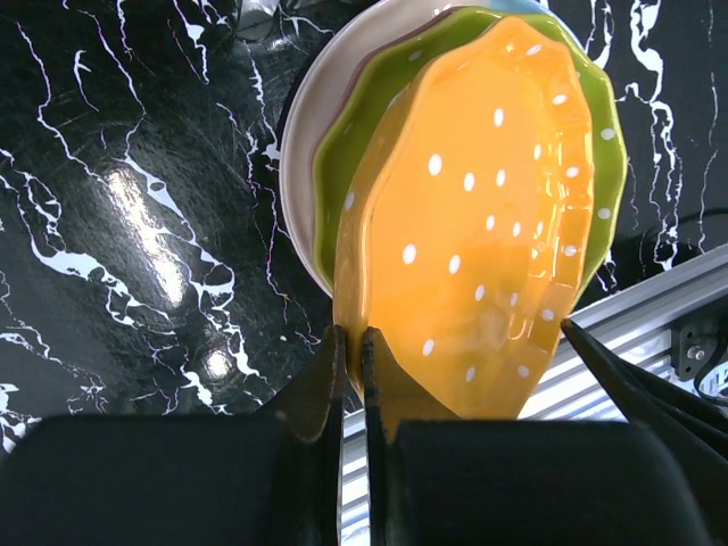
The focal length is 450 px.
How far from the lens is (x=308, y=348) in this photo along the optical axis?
30.4 cm

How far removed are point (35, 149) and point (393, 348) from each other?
20.5cm

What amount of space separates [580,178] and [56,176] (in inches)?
11.00

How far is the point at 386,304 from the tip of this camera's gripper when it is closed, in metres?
0.022

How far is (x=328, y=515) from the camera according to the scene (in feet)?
0.202

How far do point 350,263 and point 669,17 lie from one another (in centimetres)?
30.8

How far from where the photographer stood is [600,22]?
0.282 m

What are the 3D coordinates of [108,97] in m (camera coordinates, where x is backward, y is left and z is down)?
(-0.222, 0.130, -0.091)

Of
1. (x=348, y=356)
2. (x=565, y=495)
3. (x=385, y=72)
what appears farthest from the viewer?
(x=385, y=72)

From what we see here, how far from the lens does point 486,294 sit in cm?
22.0

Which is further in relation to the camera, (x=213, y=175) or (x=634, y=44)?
(x=634, y=44)

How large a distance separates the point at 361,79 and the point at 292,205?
0.255 ft

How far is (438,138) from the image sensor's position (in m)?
0.165

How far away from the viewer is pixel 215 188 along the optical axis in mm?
252

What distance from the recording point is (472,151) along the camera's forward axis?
0.184 m

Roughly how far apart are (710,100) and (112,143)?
0.407 meters

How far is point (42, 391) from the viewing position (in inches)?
10.36

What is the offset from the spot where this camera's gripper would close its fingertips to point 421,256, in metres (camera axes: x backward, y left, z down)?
(-0.026, -0.024, -0.027)

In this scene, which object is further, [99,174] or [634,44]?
[634,44]

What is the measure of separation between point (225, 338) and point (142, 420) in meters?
0.262

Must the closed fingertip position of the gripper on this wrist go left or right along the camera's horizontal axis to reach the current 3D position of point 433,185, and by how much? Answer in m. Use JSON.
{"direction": "right", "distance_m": 0.028}

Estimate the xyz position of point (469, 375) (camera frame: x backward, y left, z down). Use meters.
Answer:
(-0.226, -0.053, 0.050)

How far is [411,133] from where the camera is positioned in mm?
139

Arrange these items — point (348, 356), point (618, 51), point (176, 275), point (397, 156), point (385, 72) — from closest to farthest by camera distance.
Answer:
point (348, 356) → point (397, 156) → point (385, 72) → point (176, 275) → point (618, 51)

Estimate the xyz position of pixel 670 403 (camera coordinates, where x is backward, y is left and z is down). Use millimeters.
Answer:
(-177, -123, 51)

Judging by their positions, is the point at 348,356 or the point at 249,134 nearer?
the point at 348,356

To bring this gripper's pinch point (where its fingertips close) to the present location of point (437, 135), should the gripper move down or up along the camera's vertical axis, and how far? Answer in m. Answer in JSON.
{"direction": "up", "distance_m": 0.072}
